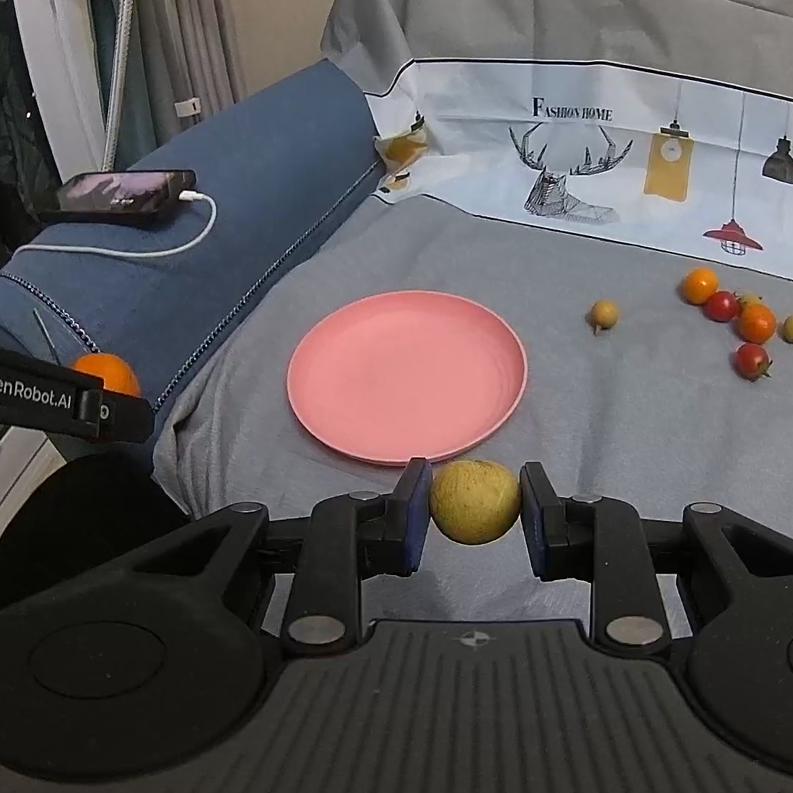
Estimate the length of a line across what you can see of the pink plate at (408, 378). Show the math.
Actual span ≈ 20.1 cm
Edge pixels: (286, 392), (527, 362)
Apparent span = √((527 − 286)² + (392 − 362)²) = 243 px
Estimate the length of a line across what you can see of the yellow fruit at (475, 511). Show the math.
Actual span ≈ 2.1 cm
Edge pixels: (475, 459), (475, 545)
Apparent span = 545 − 459 = 86 px
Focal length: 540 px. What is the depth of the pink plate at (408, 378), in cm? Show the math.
Depth = focal length × actual span ÷ apparent span = 540 × 20.1 ÷ 243 = 44.7 cm
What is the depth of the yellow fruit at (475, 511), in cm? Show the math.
Depth = focal length × actual span ÷ apparent span = 540 × 2.1 ÷ 86 = 13.2 cm
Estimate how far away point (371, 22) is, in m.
0.695
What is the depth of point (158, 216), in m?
0.381
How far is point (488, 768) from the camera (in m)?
0.037
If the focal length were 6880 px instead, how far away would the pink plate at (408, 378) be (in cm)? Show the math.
Depth = focal length × actual span ÷ apparent span = 6880 × 20.1 ÷ 243 = 569.1 cm
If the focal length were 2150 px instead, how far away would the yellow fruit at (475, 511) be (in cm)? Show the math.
Depth = focal length × actual span ÷ apparent span = 2150 × 2.1 ÷ 86 = 52.5 cm
